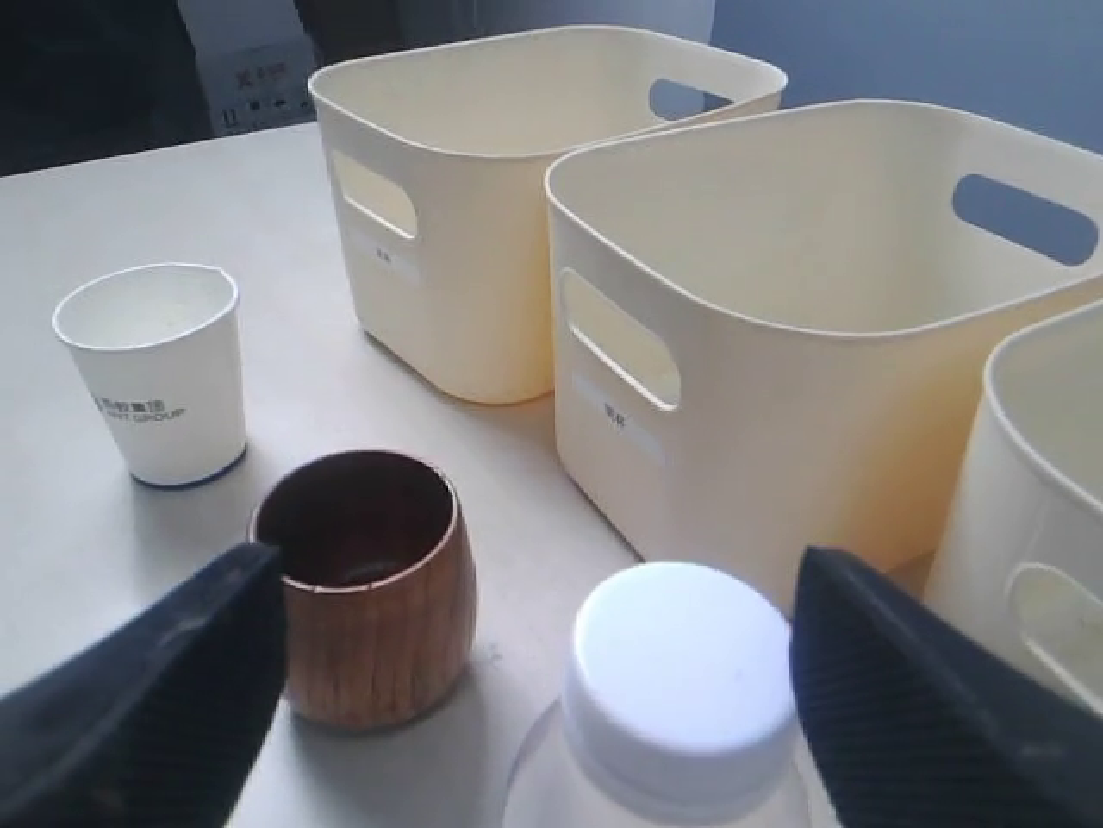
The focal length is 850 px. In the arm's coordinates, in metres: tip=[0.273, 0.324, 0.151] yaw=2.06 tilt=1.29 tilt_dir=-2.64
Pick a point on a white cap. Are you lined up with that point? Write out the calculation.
White cap: at (679, 711)
Going straight down, the gripper lands at: (547, 750)
Offset right in the picture: about 0.020 m
Offset up in the picture: about -0.004 m
Picture right, in the arm's axes = (cos(yaw), sin(yaw)) = (cos(2.06), sin(2.06)) = (-0.470, 0.883)
Picture up, in the arm's axes = (-sin(yaw), cos(yaw)) = (-0.883, -0.470)
Move = offset right * picture right + offset up * picture up = 0.020 * (-0.470, 0.883) + (-0.004) * (-0.883, -0.470) = (-0.006, 0.020) m
Goal = tip + move = (0.273, 0.324) + (-0.006, 0.020) = (0.267, 0.344) m
Distance to move = sqrt((-0.006)^2 + 0.020^2) = 0.021 m
Lined up (within 0.02 m)? 0.021 >= 0.02, so no
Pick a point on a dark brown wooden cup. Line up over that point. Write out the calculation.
Dark brown wooden cup: at (366, 525)
Going straight down, the gripper lands at: (547, 750)
Offset right in the picture: about -0.067 m
Offset up in the picture: about 0.143 m
Picture right, in the arm's axes = (cos(yaw), sin(yaw)) = (cos(2.06), sin(2.06)) = (-0.470, 0.883)
Picture up, in the arm's axes = (-sin(yaw), cos(yaw)) = (-0.883, -0.470)
Move = offset right * picture right + offset up * picture up = -0.067 * (-0.470, 0.883) + 0.143 * (-0.883, -0.470) = (-0.095, -0.126) m
Goal = tip + move = (0.273, 0.324) + (-0.095, -0.126) = (0.178, 0.198) m
Distance to move = sqrt((-0.095)^2 + (-0.126)^2) = 0.158 m
Lined up before moving (within 0.02 m)? 0.158 >= 0.02, so no
